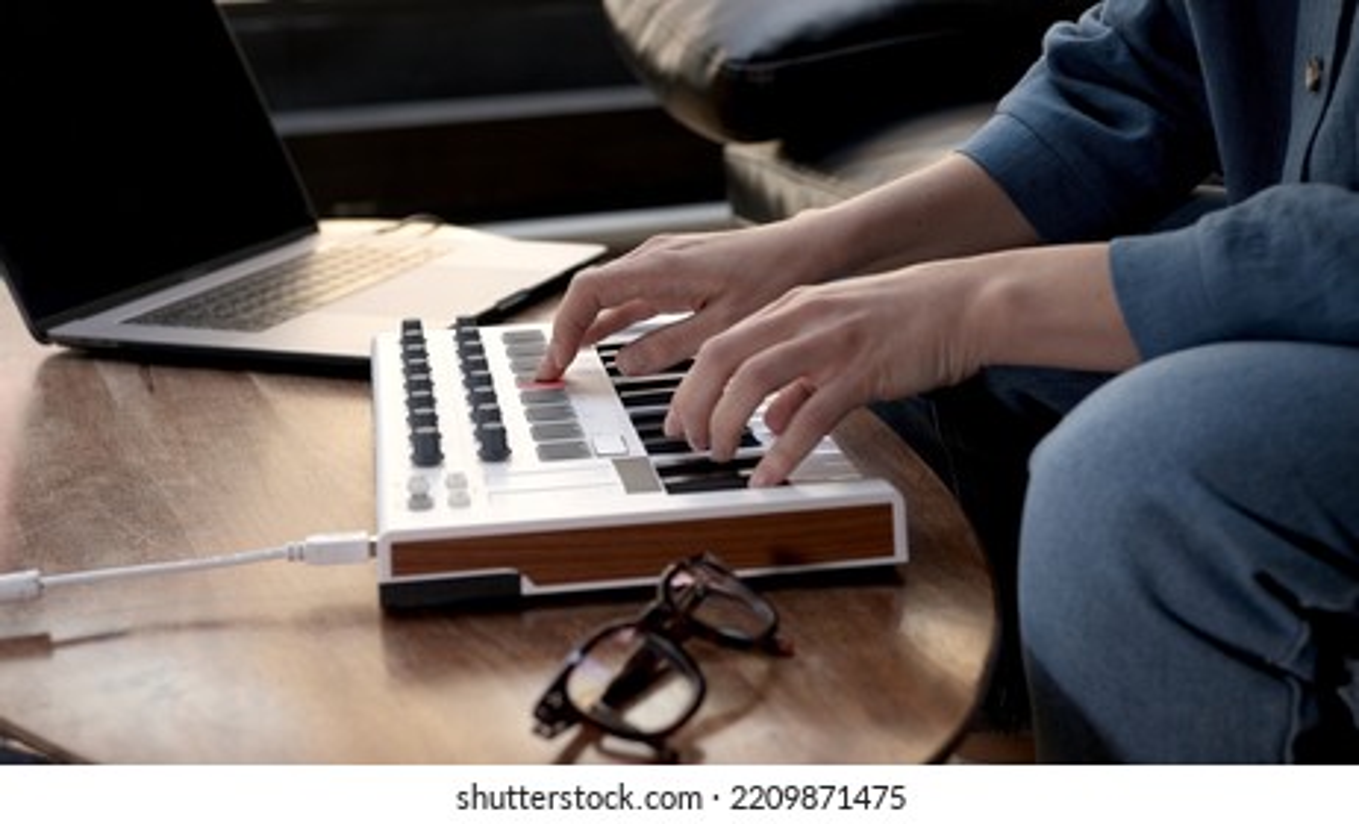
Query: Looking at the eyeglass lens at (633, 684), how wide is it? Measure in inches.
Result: It's about 1.8 inches across.
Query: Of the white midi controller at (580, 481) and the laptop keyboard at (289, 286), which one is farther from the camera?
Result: Looks like the laptop keyboard.
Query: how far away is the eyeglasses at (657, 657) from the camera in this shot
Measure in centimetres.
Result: 111.4 centimetres, roughly.
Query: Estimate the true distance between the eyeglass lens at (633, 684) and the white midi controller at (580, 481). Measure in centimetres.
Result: Close to 14.1 centimetres.
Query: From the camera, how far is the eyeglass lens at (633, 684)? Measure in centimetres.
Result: 110.8 centimetres from the camera.
